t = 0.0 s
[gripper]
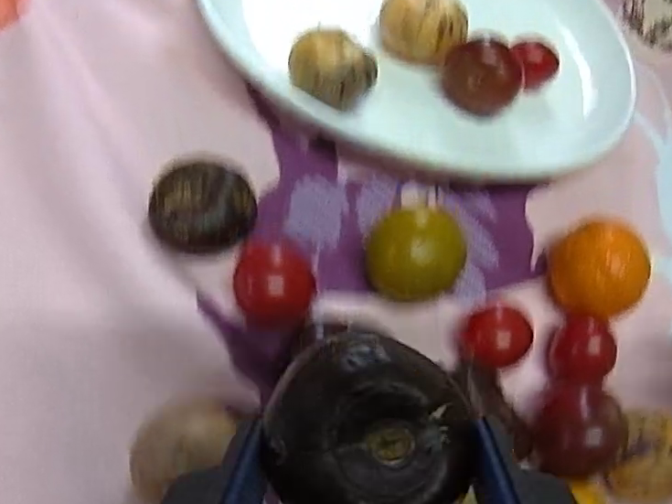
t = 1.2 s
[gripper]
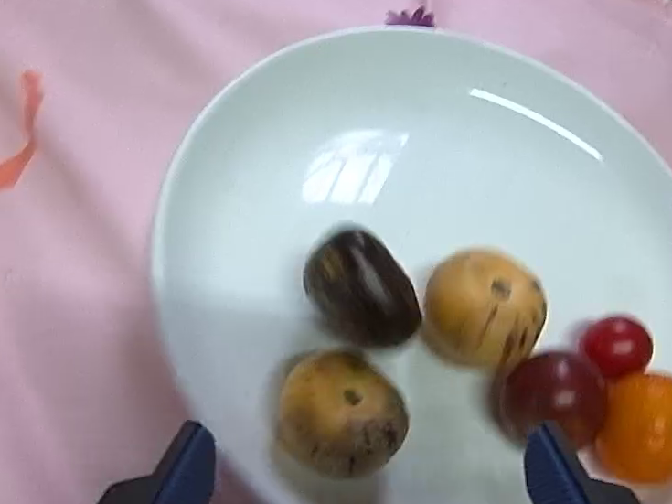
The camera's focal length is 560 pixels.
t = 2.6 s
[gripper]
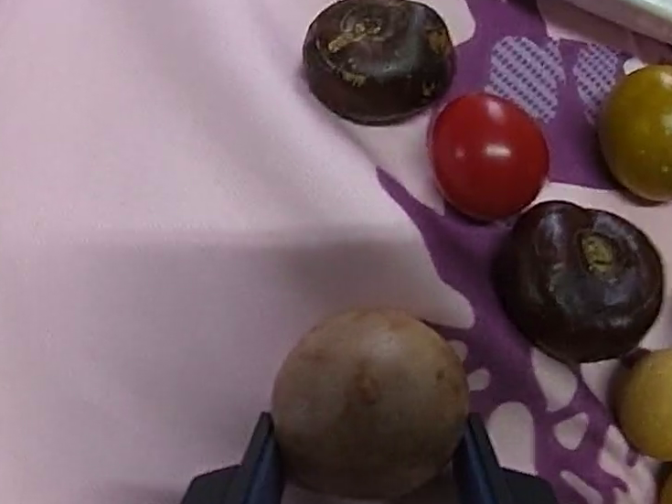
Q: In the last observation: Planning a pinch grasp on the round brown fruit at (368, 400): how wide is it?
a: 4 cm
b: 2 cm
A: a
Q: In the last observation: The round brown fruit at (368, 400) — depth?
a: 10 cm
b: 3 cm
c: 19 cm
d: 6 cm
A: a
